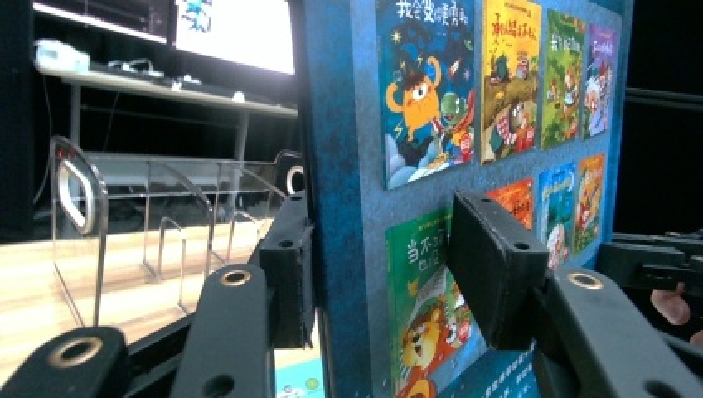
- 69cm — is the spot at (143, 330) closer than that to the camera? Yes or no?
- yes
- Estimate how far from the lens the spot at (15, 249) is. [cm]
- ~37.7cm
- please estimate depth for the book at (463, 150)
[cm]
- ~10.9cm
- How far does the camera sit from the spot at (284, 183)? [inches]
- ~18.5in
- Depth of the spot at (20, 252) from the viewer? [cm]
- ~37.5cm
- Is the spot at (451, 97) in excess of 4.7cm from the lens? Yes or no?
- yes
